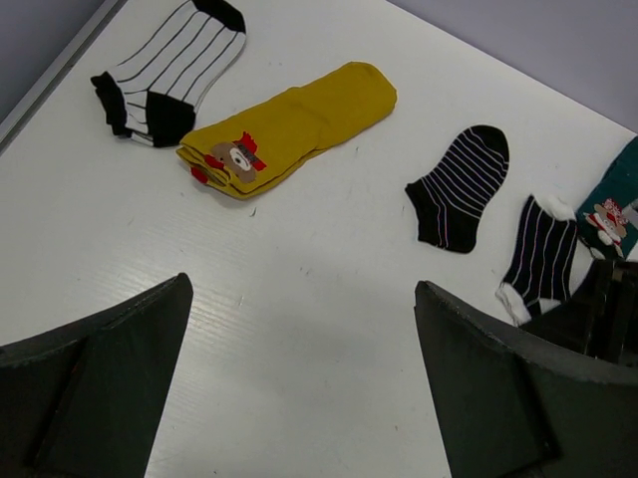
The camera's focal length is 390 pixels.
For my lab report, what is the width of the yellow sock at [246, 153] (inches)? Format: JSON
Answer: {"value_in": 3.1}
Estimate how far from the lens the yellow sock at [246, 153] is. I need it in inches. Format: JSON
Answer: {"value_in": 15.5}
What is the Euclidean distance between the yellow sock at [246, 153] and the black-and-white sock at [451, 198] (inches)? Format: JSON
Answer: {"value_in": 9.4}
